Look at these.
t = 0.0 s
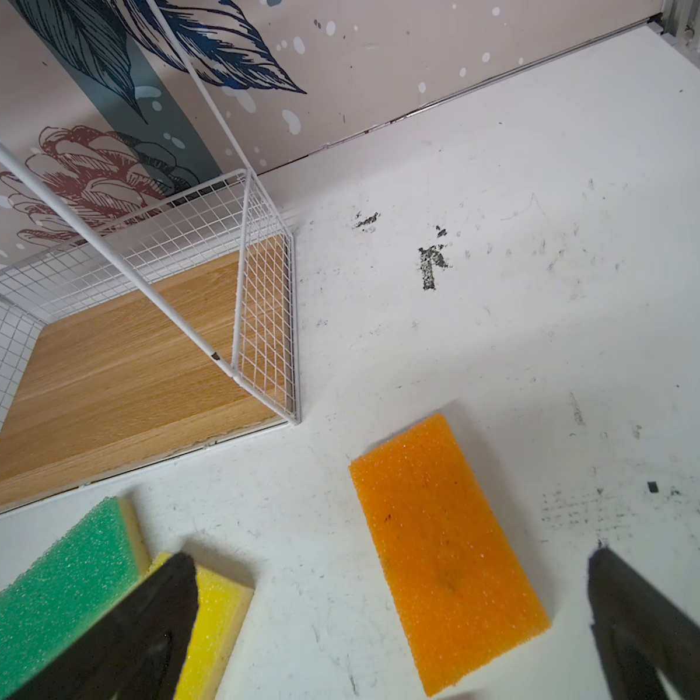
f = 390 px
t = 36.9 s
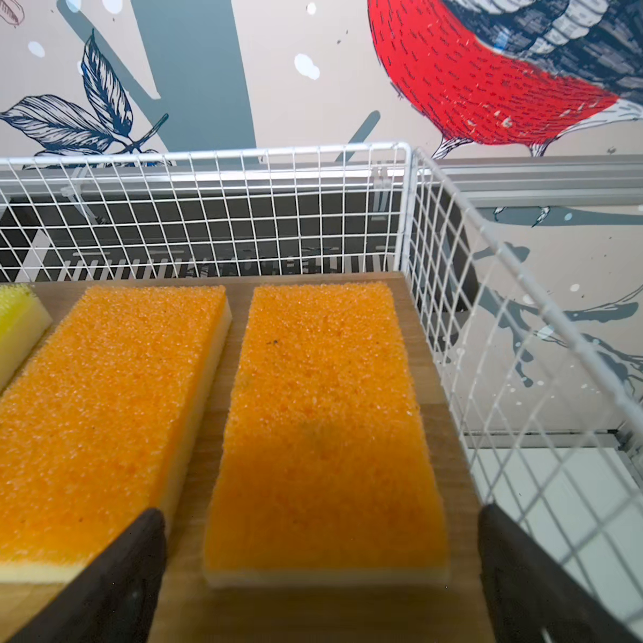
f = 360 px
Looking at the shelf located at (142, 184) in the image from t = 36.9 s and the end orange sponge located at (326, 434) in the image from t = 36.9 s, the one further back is the shelf.
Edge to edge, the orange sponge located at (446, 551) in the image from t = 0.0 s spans 67 mm.
